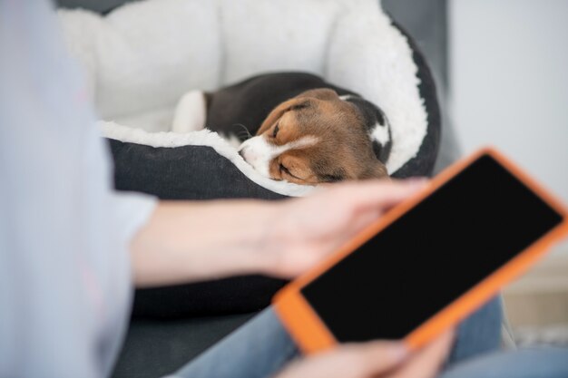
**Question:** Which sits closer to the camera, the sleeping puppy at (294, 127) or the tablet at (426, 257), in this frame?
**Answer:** the tablet

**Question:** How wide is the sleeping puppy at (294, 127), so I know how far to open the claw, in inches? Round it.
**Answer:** roughly 5 inches

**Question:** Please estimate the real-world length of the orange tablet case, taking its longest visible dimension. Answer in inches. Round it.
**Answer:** roughly 8 inches

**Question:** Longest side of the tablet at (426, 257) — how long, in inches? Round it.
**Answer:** roughly 7 inches

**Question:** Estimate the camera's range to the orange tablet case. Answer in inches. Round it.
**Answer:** roughly 21 inches

